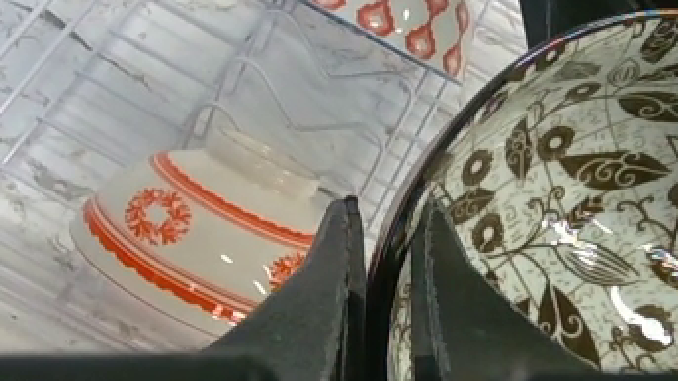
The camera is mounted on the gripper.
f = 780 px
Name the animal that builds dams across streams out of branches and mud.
The beaver builds dams out of branches and mud.

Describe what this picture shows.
A gripper holds the rim of a bowl with a brown leaf and flower pattern, near a white wire rack with red-patterned bowls on a marbled surface.

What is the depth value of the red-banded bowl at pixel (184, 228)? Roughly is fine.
About 11 inches from the camera.

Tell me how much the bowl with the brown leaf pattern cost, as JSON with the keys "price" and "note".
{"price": null, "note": "The photo can't show what the bowl cost."}

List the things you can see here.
Patterned bowls, a wire rack, gripper fingers, a marbled surface

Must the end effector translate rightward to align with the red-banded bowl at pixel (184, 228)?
nope

